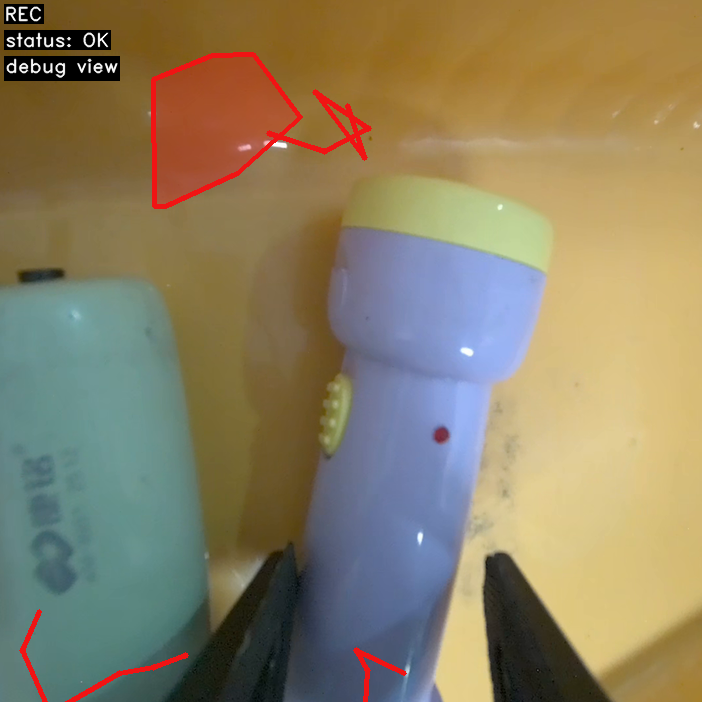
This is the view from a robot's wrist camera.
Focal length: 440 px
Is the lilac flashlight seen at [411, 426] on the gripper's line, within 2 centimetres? no
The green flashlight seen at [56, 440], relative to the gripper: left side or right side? Compared with the jaws, the green flashlight seen at [56, 440] is off to the left.
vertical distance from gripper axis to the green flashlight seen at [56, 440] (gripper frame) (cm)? In the end effector frame, the vertical misalignment between the approach axis and the green flashlight seen at [56, 440] is 4.6 centimetres up.
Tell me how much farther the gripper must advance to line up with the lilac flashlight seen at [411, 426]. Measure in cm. The forward offset of the lilac flashlight seen at [411, 426] from the gripper's fingertips along the gripper's pointing direction is 0.7 centimetres.
